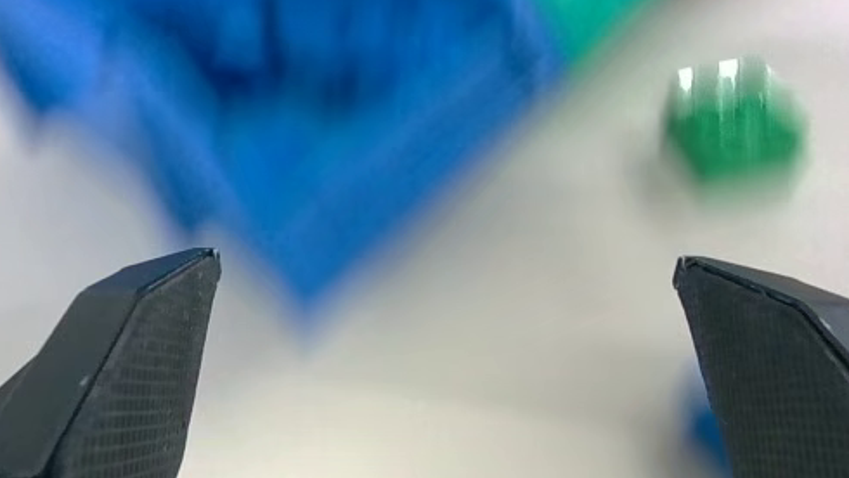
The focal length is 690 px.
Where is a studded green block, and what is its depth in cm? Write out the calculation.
Pixel: (733, 118)
Opposite edges: (666, 130), (796, 107)
Span in pixels = sqrt((796 - 666)^2 + (130 - 107)^2) = 132 px
Physical span ≈ 4.6 cm
Depth = focal length * physical span / span in pixels = 690 * 4.6 / 132 = 24.0 cm
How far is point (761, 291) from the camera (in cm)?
8.3
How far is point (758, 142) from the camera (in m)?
0.214
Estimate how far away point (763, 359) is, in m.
0.080
